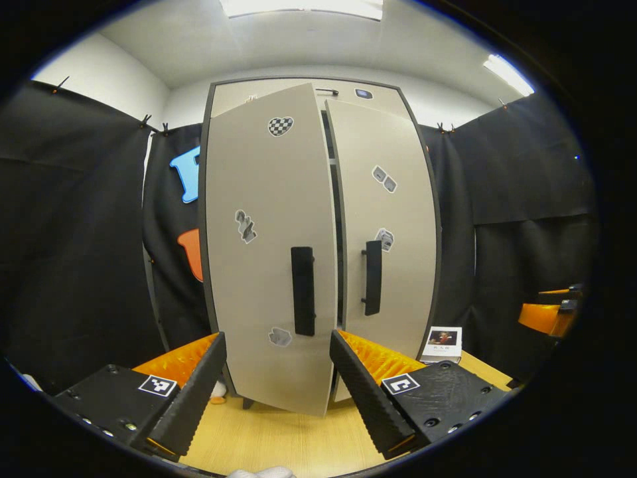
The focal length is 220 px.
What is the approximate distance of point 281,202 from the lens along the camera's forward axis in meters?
0.312

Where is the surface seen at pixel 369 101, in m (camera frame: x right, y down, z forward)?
(0.149, -0.394, 0.423)

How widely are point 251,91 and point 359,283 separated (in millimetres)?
533

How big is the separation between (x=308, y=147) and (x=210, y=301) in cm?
36.9

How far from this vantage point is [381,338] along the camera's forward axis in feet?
1.153

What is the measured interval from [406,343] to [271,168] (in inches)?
19.23

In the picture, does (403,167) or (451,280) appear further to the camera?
(451,280)

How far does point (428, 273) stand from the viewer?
0.410m

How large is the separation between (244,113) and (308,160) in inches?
7.61

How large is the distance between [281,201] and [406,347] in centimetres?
44.3

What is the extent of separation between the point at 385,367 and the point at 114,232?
99.7cm

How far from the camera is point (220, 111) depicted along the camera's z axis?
36.7 cm

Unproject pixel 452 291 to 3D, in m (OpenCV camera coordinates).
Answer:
(0.808, 0.337, 1.045)

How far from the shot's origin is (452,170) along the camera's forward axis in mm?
1028

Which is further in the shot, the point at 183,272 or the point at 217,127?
the point at 183,272

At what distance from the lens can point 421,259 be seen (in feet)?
1.288

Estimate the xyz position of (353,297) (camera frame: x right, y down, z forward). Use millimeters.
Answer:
(55, 101, 311)

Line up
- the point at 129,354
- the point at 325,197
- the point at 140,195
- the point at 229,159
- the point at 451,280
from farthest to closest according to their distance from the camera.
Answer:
the point at 451,280 → the point at 140,195 → the point at 129,354 → the point at 229,159 → the point at 325,197

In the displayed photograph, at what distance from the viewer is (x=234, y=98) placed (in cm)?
37.3

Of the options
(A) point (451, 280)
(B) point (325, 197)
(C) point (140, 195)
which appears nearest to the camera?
(B) point (325, 197)

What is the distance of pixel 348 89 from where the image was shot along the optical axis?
41.5 centimetres

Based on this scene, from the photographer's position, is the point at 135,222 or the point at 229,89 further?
the point at 135,222

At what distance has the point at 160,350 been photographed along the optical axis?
742 mm
